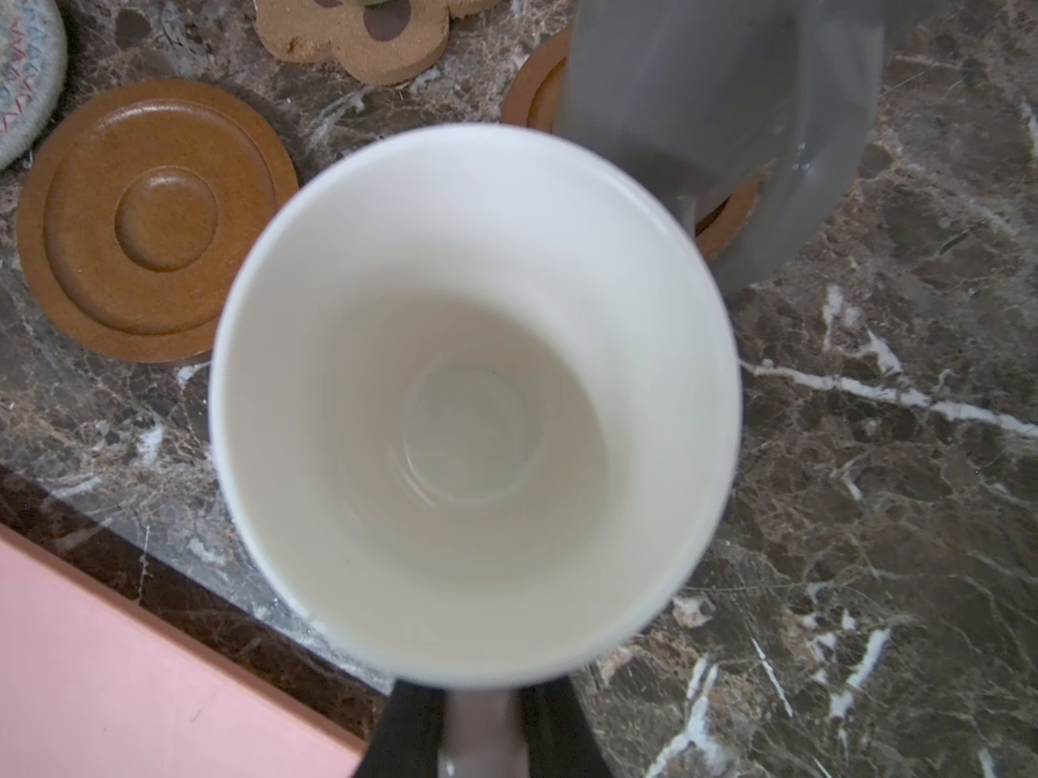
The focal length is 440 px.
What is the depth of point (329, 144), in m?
0.187
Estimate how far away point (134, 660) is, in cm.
16.2
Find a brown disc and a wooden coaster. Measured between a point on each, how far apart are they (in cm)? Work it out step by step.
Brown disc: at (529, 109), depth ≈ 18.0 cm
Wooden coaster: at (161, 179), depth ≈ 17.7 cm
Gap across the image ≈ 15.3 cm
Depth gap = 18.0 - 17.7 = 0.3 cm
Straight-line distance = sqrt(gap across the image^2 + depth gap^2) = sqrt(15.3^2 + 0.3^2) = 15.3 cm
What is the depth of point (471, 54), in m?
0.193
